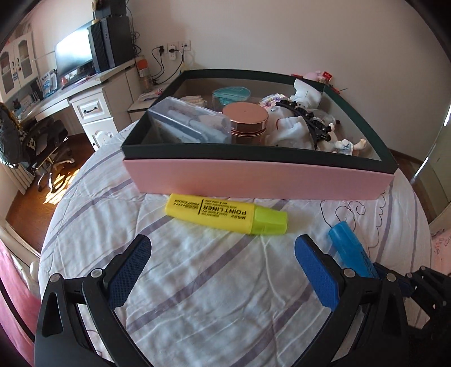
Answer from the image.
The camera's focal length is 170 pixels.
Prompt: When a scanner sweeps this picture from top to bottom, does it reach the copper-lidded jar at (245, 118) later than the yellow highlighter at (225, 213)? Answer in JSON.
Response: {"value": "no"}

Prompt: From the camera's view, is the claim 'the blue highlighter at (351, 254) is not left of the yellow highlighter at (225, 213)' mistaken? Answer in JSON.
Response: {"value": "no"}

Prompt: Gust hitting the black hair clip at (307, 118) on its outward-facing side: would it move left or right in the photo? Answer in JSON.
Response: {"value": "left"}

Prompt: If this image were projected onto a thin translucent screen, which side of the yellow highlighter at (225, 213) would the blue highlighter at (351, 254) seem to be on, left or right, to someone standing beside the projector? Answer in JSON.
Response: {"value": "right"}

